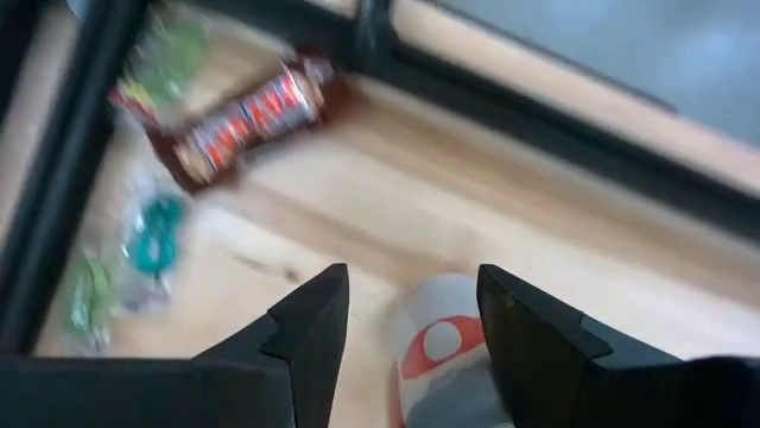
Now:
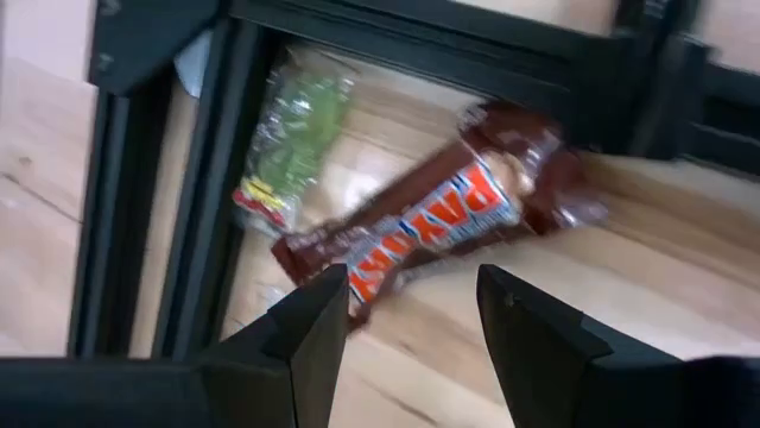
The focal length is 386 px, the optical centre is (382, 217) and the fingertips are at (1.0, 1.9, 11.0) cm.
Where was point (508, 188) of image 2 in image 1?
[308, 96]
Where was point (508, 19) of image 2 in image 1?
out of view
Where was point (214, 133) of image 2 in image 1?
[95, 45]
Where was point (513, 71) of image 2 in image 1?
[306, 29]
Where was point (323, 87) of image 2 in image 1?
[188, 29]
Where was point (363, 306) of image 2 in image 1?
[216, 175]
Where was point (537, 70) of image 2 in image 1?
[319, 30]
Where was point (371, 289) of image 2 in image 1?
[221, 160]
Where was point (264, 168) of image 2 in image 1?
[139, 77]
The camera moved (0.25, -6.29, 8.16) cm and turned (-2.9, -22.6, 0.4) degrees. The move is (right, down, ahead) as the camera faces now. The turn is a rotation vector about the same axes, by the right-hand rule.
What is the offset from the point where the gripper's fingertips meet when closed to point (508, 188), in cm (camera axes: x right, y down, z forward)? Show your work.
Match in image 1: (308, 96)
Lens distortion: small
With the camera's turn undone = (308, 96) rotated by (2.9, 22.6, -0.4) degrees = (461, 74)
Shift in y = 74 − 188 = -114 px
Pixels from centre = 74 − 217 = -143 px
Depth = (focal length × move down − pixels from centre × move ahead) ÷ shift = (386 × (-6.29) − (-143) × 8.16) ÷ (-114) = (-2427.94 − (-1166.88)) ÷ (-114) = -1261.06 ÷ (-114) = 11.1 cm
Right of the camera = (x − centre x) × depth ÷ focal length = (508 − 382) × 11.1 ÷ 386 = 3.6 cm
Down from the camera = (y − centre y) × depth ÷ focal length = (188 − 217) × 11.1 ÷ 386 = -0.8 cm
From the fingertips = (right, down, depth) − fingertips = (3.6, -0.8, 11.1) − (1.0, 1.9, 11.0) = (2.6, -2.7, 0.1) cm
Would the fingertips close on that exact spot? no
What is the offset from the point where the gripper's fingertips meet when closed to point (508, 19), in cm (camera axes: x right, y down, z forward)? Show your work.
Match in image 1: out of view, so can't triangulate
Depth ≈ 9.8 cm
Right of the camera = (x − centre x) × depth ÷ focal length = (508 − 382) × 9.8 ÷ 386 = 3.2 cm
Down from the camera = (y − centre y) × depth ÷ focal length = (19 − 217) × 9.8 ÷ 386 = -5.0 cm
From the fingertips = (right, down, depth) − fingertips = (3.2, -5.0, 9.8) − (1.0, 1.9, 11.0) = (2.2, -6.9, -1.2) cm
Would the fingertips close on that exact spot? no
